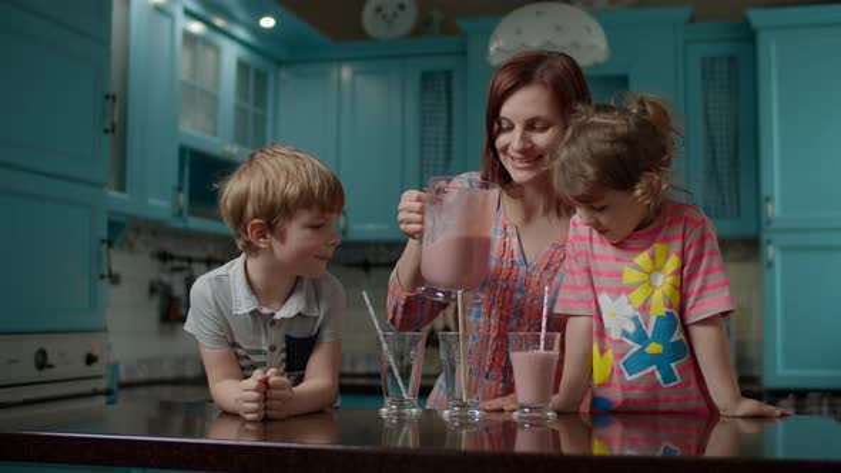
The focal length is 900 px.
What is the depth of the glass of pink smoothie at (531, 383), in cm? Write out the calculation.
Endpoints: (534, 332), (534, 423)
Real size ~ 11.4 cm
Apparent size = 423 - 332 = 91 px
Depth = focal length * real size / apparent size = 900 * 11.4 / 91 = 112.7 cm
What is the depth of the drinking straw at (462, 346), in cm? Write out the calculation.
Endpoints: (459, 289), (464, 403)
Real size ~ 13.8 cm
Apparent size = sqrt((464 - 459)**2 + (403 - 289)**2) = 114 px
Depth = focal length * real size / apparent size = 900 * 13.8 / 114 = 108.9 cm
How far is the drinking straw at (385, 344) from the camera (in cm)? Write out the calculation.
Endpoints: (361, 290), (406, 399)
Real size ~ 15.0 cm
Apparent size = sqrt((406 - 361)**2 + (399 - 290)**2) = 118 px
Depth = focal length * real size / apparent size = 900 * 15.0 / 118 = 114.4 cm
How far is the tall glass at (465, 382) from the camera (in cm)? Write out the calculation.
Endpoints: (456, 332), (459, 422)
Real size ~ 11.1 cm
Apparent size = sqrt((459 - 456)**2 + (422 - 332)**2) = 90 px
Depth = focal length * real size / apparent size = 900 * 11.1 / 90 = 111.0 cm
